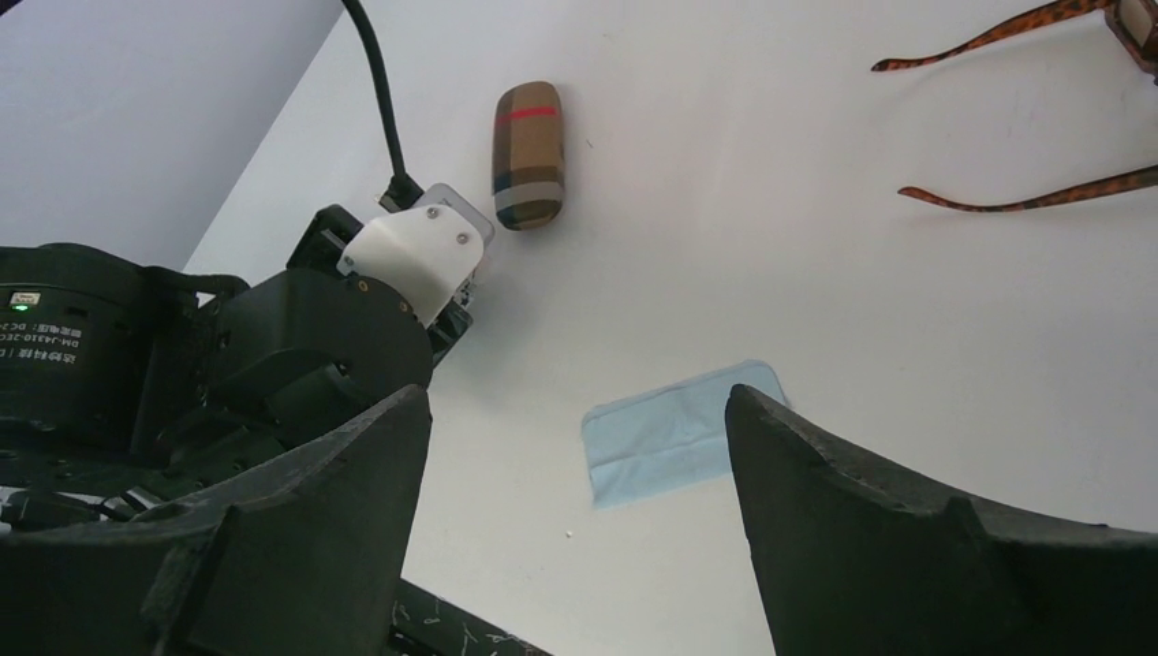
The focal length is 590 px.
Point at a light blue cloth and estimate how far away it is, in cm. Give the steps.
Pixel: (653, 433)
Opposite edges: (669, 386), (698, 482)
Span in pixels = √((698 − 669)² + (482 − 386)²) = 100 px
Actual span ≈ 6.6 cm
Distance = focal length × actual span ÷ span in pixels = 590 × 6.6 ÷ 100 = 38.9 cm
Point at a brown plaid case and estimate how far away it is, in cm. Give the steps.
Pixel: (529, 116)
Opposite edges: (493, 156), (563, 156)
Span in pixels = 563 − 493 = 70 px
Actual span ≈ 6.1 cm
Distance = focal length × actual span ÷ span in pixels = 590 × 6.1 ÷ 70 = 51.4 cm
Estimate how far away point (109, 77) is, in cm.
65.3
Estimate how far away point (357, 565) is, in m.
0.100
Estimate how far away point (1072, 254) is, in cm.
34.4
